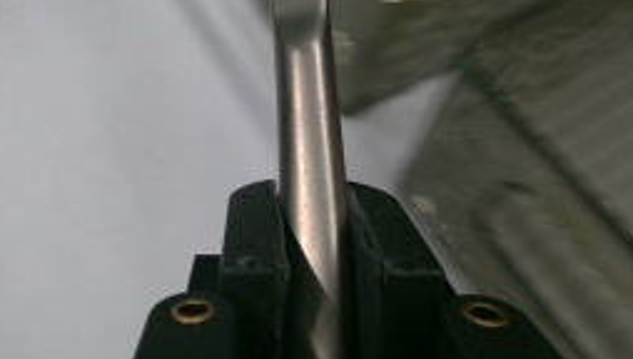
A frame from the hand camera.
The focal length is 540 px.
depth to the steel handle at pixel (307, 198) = 9 cm.
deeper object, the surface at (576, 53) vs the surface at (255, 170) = The surface at (576, 53).
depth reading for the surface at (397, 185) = 21 cm.
